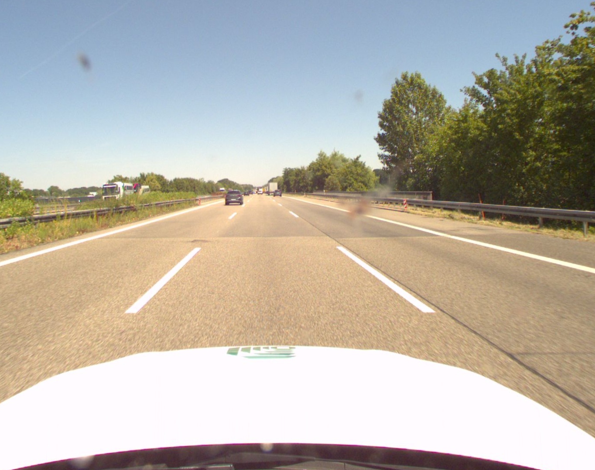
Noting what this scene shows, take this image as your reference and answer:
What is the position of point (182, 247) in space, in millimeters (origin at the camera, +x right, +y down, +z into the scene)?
(-3173, 312, 11418)

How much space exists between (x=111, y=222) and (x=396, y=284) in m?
16.5

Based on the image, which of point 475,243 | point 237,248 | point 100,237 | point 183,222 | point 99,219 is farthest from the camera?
point 183,222

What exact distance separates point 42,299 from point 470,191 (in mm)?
24315

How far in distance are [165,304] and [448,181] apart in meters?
25.9

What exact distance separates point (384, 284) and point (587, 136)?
14.4m

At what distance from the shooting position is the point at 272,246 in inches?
458

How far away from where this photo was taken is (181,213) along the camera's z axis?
29415 mm

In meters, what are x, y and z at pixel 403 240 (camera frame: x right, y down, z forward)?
(3.01, 0.10, 12.82)

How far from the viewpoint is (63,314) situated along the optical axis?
523 centimetres

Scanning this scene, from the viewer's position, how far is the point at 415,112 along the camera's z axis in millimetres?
38720

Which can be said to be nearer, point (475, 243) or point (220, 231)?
point (475, 243)

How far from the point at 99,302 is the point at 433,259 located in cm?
682

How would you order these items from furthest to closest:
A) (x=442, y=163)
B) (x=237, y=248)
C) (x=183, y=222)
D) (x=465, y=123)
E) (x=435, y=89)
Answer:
(x=435, y=89) → (x=442, y=163) → (x=465, y=123) → (x=183, y=222) → (x=237, y=248)

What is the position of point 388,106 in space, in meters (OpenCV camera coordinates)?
(7.76, -11.07, 36.72)

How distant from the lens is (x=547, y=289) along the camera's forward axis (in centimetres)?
673

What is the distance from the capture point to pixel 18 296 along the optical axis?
6.09 meters

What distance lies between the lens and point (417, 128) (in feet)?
112

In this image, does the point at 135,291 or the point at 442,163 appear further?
the point at 442,163

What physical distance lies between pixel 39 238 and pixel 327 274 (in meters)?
10.4

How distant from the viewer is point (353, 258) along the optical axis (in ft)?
31.6

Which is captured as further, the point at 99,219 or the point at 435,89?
the point at 435,89

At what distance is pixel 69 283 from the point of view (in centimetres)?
695
